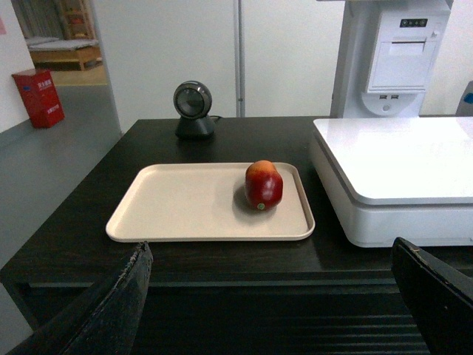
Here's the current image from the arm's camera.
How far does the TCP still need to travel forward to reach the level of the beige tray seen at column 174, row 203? approximately 33.6 centimeters
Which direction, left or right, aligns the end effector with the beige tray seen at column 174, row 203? left
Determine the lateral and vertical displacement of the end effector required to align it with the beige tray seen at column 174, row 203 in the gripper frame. 12.2 centimeters to the left; 20.9 centimeters down
